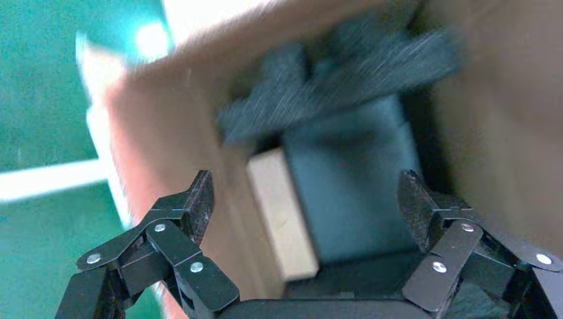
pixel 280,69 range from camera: 34 centimetres.
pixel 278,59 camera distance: 34 centimetres.
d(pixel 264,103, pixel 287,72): 4 centimetres.
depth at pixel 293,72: 34 centimetres.
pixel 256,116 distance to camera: 35 centimetres.
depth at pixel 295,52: 34 centimetres.
